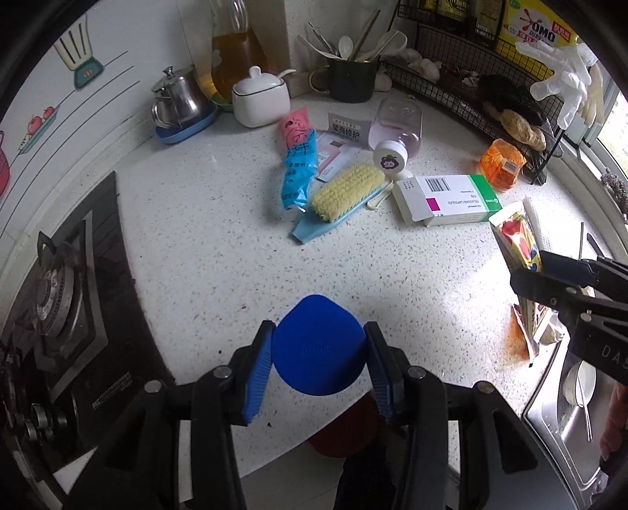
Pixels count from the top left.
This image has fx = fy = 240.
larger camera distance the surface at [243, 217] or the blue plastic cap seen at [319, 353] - The surface at [243, 217]
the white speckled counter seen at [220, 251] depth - 23 cm
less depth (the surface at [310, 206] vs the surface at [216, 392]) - The surface at [216, 392]
